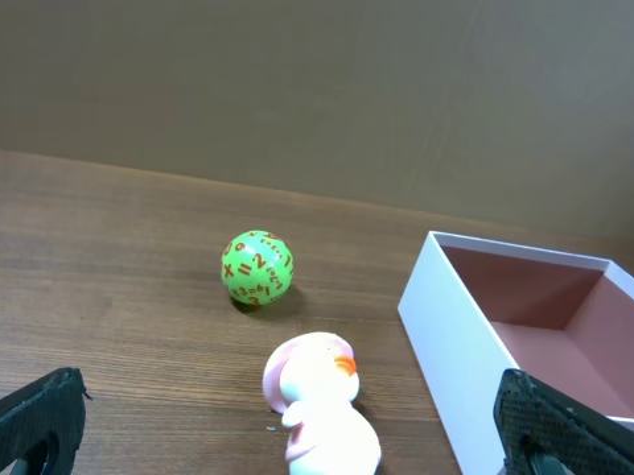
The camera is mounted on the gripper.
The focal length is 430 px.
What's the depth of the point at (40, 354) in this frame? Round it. 11 in
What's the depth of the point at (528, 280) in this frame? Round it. 17 in
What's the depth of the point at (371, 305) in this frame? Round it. 17 in
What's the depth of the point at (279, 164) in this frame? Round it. 24 in
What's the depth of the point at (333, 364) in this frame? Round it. 11 in
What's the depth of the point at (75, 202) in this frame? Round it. 18 in
